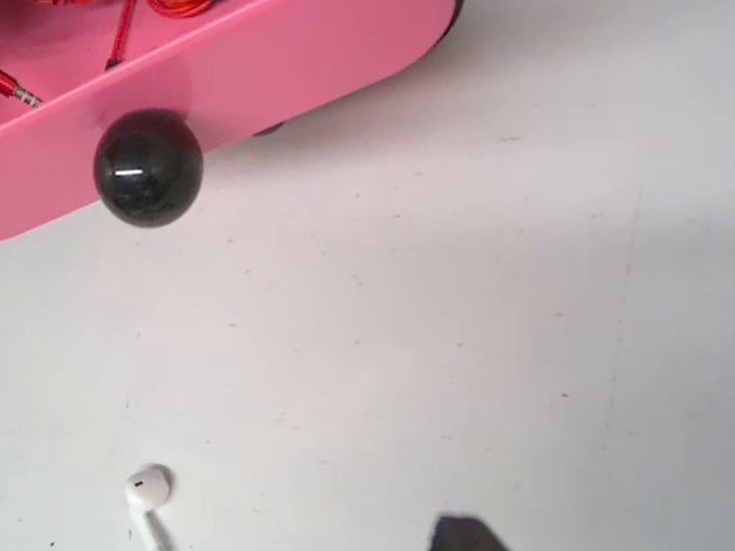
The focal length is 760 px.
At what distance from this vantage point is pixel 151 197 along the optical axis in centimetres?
19.1

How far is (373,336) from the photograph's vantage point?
0.31 meters

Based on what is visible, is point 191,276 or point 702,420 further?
point 191,276

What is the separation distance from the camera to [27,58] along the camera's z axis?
0.25m

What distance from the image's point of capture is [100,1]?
252mm

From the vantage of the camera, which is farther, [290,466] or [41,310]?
[41,310]

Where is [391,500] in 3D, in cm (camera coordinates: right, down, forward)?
(0.4, 6.8, 28.5)

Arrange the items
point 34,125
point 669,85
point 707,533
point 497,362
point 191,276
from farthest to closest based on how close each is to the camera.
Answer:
point 191,276 > point 669,85 > point 497,362 > point 707,533 > point 34,125

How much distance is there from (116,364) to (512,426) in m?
0.17

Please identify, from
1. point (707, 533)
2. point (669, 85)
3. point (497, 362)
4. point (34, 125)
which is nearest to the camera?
point (34, 125)

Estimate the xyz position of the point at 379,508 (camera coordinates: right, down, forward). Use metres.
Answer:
(0.000, 0.071, 0.285)

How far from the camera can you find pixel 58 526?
0.32m

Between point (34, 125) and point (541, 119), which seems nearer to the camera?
point (34, 125)

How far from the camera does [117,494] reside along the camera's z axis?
316 mm

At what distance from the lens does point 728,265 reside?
28.4 cm

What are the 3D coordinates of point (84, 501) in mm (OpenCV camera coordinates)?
(-119, 87, 320)

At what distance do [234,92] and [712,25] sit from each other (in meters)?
0.21

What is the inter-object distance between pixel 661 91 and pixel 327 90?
0.16 m

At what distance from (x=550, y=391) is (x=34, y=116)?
0.613 feet

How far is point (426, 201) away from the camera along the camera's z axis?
327 millimetres

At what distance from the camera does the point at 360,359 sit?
1.011ft

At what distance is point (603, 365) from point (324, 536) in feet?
0.35

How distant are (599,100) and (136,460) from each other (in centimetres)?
22.8
